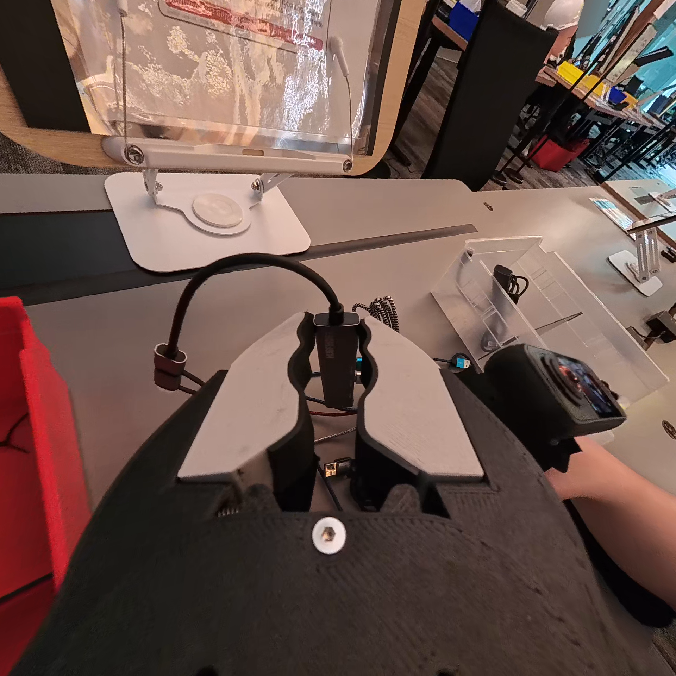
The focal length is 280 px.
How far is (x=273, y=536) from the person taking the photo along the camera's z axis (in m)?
0.05

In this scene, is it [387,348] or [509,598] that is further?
[387,348]

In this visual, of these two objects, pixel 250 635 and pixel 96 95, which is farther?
pixel 96 95

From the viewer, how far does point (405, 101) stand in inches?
82.28

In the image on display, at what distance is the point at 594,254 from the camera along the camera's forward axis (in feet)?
3.00

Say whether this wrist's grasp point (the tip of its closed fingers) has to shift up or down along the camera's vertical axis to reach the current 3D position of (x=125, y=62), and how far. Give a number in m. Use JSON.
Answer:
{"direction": "up", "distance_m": 0.167}

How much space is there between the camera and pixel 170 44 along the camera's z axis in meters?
0.19

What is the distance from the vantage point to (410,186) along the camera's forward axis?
25.04 inches

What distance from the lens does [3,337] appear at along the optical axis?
171 mm

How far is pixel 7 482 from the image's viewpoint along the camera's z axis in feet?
0.63

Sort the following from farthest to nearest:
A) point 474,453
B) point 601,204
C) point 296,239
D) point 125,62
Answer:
point 601,204
point 296,239
point 125,62
point 474,453

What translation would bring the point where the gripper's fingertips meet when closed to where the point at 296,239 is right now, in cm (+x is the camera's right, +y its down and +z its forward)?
(-6.0, -13.5, 27.1)

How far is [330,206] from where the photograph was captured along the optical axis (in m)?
0.49

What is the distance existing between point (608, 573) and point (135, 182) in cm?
71.8

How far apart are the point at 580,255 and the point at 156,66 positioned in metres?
1.10

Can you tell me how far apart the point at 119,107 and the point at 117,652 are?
0.901 feet

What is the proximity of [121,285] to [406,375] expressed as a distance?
324mm

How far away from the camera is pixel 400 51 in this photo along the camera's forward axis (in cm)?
27.9

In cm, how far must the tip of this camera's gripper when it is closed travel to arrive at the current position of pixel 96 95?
21.6

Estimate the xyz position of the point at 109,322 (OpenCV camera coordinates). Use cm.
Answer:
(-21.8, -1.5, 27.0)

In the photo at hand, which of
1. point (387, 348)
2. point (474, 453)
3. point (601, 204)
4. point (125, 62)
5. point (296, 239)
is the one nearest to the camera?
point (474, 453)

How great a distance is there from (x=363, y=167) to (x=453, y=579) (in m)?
0.37

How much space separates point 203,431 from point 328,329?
7.0 cm

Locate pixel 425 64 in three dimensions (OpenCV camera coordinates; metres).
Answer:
(0.601, -1.872, 1.942)

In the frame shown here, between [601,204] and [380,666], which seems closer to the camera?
[380,666]

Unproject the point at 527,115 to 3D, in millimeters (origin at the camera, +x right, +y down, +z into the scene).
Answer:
(2589, -3031, 3866)

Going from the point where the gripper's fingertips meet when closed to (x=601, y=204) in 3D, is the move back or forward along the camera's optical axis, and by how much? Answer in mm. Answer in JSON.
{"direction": "forward", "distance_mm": 1099}
